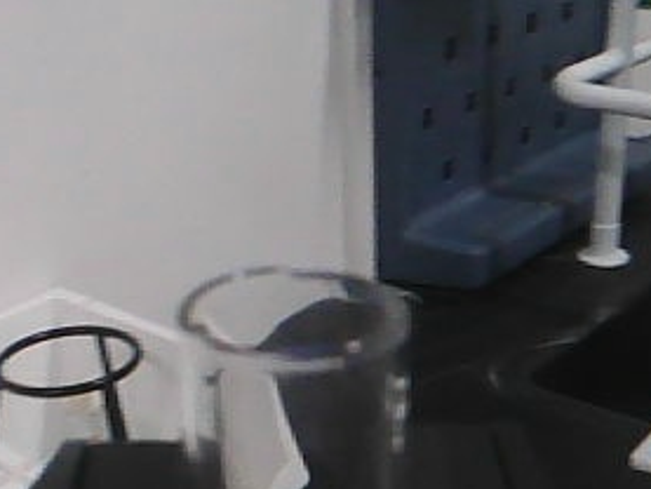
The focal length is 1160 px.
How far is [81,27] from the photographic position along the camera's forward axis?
747 millimetres

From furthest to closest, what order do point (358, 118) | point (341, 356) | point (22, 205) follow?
point (358, 118), point (22, 205), point (341, 356)

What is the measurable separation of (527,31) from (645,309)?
0.978 ft

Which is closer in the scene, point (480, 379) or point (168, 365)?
point (168, 365)

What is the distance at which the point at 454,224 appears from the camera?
1.04 m

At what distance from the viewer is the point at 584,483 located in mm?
736

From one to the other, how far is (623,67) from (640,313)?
0.693 ft

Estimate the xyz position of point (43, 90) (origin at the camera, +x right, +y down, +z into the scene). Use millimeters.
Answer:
(-180, -98, 733)

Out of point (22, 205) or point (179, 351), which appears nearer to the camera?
point (179, 351)

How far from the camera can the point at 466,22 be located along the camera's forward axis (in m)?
1.04

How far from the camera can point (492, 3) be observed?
106.9 centimetres

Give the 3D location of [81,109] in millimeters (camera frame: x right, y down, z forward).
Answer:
(-161, -89, 760)

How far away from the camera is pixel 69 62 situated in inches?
29.35

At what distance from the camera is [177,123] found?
32.73 inches

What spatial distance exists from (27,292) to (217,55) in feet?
0.75

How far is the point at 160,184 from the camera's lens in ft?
2.73

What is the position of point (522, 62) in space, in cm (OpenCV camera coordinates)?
(19.3, -17.8, 113.4)

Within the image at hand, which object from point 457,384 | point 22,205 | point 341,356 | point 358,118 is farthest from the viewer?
point 358,118

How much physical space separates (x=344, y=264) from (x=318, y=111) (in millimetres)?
154

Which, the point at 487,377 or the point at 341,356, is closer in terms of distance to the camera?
the point at 341,356

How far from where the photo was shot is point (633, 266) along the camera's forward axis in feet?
3.46

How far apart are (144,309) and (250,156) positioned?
149 mm

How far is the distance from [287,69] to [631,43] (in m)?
0.31
